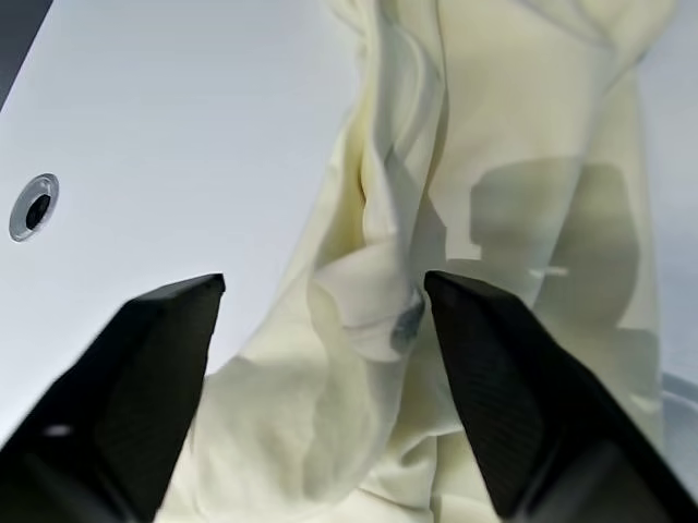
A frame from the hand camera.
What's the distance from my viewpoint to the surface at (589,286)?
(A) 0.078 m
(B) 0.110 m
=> (B) 0.110 m
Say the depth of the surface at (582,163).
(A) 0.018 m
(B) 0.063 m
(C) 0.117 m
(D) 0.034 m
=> (C) 0.117 m
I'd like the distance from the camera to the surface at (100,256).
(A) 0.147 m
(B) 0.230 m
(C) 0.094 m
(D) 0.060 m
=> (B) 0.230 m
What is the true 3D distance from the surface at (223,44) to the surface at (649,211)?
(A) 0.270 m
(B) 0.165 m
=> (A) 0.270 m
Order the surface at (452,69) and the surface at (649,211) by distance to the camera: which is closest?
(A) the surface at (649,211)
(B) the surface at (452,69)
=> (A) the surface at (649,211)
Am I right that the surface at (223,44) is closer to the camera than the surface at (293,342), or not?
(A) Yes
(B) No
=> (B) No
